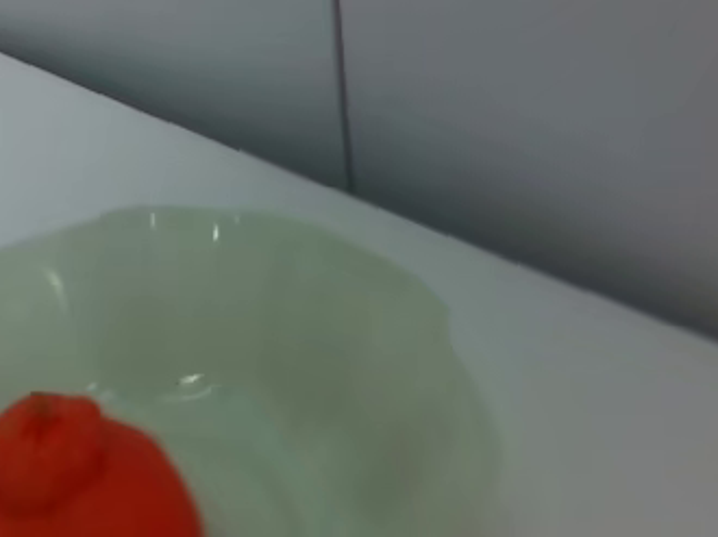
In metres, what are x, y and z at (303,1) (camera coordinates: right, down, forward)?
(-0.023, -0.107, 0.540)

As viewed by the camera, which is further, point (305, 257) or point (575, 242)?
point (575, 242)

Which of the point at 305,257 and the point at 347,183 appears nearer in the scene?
the point at 305,257

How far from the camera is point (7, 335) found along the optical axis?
1.476 ft

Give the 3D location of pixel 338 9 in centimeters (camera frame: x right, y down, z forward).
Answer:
(-0.9, -10.1, 52.9)

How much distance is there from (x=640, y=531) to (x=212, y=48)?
0.293 metres

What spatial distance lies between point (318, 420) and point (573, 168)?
0.138m

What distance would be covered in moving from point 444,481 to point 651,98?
0.146m

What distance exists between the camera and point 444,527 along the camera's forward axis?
0.417 metres

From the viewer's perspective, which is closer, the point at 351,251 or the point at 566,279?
the point at 351,251

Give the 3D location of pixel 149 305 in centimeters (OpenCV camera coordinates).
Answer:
(-7.5, 1.3, 46.6)

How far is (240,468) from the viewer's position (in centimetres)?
43.5

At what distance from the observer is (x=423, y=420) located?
1.461 ft

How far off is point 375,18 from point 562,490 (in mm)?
198

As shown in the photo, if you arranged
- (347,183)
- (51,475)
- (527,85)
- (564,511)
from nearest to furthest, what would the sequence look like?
(51,475)
(564,511)
(527,85)
(347,183)

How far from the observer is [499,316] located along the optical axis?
1.621ft

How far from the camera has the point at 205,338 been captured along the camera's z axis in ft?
1.520

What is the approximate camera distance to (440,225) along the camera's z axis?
559 mm

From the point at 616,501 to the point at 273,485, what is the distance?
110 mm

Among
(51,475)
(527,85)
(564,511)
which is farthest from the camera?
(527,85)

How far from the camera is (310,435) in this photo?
0.441 metres

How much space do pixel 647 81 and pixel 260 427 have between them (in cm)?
17.3

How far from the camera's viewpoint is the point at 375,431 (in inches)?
17.27
